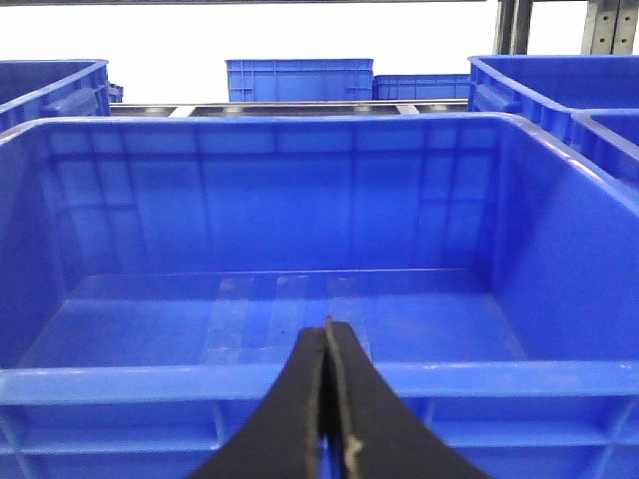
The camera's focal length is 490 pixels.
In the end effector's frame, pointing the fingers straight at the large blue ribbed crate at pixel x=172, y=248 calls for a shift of 14 centimeters to the left and 11 centimeters down.
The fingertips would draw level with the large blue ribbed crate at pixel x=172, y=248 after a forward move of 33 centimeters.
